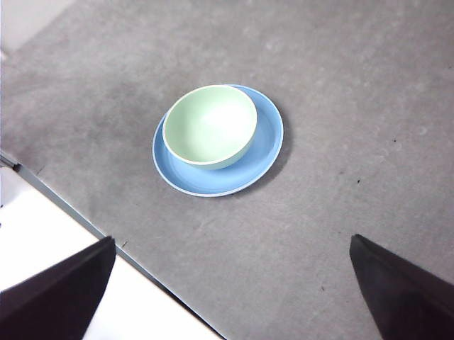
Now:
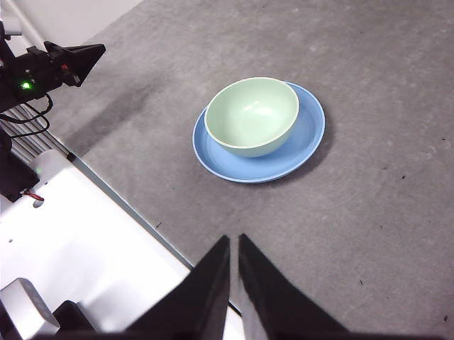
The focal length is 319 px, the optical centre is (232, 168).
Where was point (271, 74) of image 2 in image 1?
[228, 76]
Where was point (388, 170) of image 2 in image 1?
[344, 175]
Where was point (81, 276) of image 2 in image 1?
hidden
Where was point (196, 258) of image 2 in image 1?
[165, 276]
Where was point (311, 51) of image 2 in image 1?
[267, 49]
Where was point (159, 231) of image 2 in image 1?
[125, 250]
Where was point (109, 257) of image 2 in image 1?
hidden
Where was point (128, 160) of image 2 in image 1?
[87, 176]
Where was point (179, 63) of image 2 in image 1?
[133, 64]
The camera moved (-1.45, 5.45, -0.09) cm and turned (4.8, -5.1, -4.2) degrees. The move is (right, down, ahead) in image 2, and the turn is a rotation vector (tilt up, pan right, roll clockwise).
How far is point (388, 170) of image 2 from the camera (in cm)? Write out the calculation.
Same point in image 1: (344, 175)
Lens distortion: small
Corrected for the turn = (344, 175) rotated by (-4.8, 5.1, 4.2) degrees = (376, 212)
Parallax in y = 212 − 170 = 42 px
Pixels from centre = 212 − 168 = 44 px
Depth = (focal length × move down − pixels from centre × move ahead) ÷ parallax = (319 × 5.45 − 44 × (-0.09)) ÷ 42 = (1738.55 − (-3.96)) ÷ 42 = 1742.51 ÷ 42 = 41.5 cm
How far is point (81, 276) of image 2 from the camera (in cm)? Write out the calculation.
Same point in image 1: hidden, so can't triangulate
Estimated depth ≈ 43.0 cm
